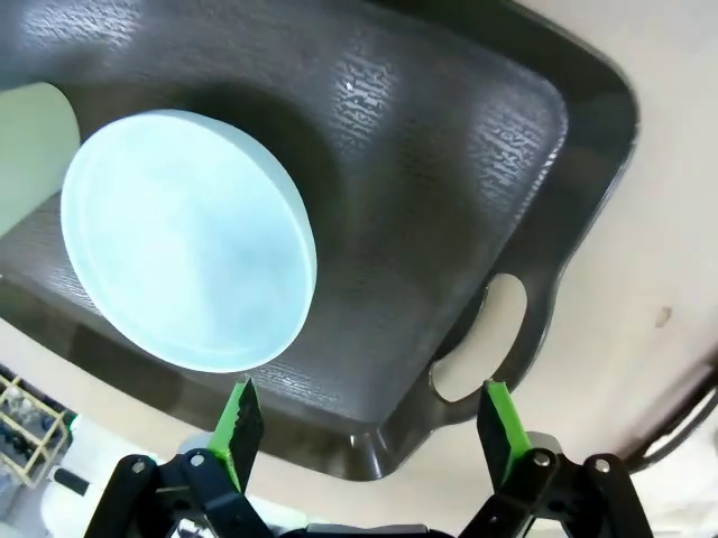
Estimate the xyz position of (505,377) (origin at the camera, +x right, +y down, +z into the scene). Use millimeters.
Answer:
(69, 47, 181)

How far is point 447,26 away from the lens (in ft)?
0.43

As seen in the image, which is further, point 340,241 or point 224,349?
point 340,241

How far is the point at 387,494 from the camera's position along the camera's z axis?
33.1cm

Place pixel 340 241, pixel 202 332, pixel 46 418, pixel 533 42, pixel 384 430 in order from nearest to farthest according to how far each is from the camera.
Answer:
pixel 533 42, pixel 202 332, pixel 340 241, pixel 384 430, pixel 46 418

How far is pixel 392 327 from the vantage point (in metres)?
0.21

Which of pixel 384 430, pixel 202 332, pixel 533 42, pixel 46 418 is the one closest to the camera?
pixel 533 42

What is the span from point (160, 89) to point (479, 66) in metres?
0.14

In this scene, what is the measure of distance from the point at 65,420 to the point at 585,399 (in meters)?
2.96

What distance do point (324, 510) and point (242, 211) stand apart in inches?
13.98

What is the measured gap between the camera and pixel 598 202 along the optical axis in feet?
0.45

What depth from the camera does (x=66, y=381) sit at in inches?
12.76

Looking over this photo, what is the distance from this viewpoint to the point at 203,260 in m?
0.14

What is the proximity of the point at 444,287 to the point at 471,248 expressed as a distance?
0.082ft

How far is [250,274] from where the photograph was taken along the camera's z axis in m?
0.14

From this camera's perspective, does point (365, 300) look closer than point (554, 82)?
No

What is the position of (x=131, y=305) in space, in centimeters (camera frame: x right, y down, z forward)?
(-10.1, 1.2, 16.1)

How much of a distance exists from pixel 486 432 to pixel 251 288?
9.6cm

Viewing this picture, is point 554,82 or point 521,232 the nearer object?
point 554,82

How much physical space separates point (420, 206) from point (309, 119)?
0.06 meters

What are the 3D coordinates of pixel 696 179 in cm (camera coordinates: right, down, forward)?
(16.4, -4.8, 14.7)

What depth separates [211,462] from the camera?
0.306 feet

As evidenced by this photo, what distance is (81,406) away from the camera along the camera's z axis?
34.5cm
